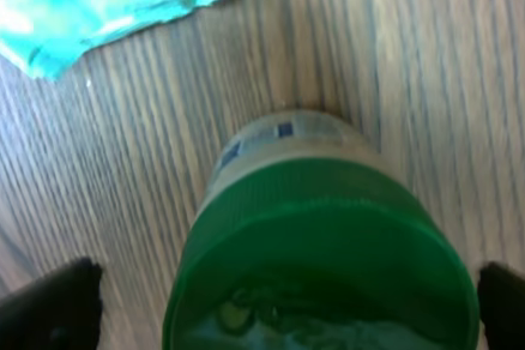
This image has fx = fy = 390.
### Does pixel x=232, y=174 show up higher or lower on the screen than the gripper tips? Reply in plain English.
In the photo, pixel x=232, y=174 appears higher than the gripper tips.

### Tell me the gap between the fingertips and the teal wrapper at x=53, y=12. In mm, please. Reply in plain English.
The fingertips are 104 mm from the teal wrapper.

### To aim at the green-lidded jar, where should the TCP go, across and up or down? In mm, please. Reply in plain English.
5 mm right and 17 mm up to line up with the green-lidded jar.

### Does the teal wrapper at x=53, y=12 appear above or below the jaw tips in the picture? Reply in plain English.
The teal wrapper at x=53, y=12 appears above the jaw tips in the picture.

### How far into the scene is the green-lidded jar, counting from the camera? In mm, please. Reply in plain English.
About 74 mm.

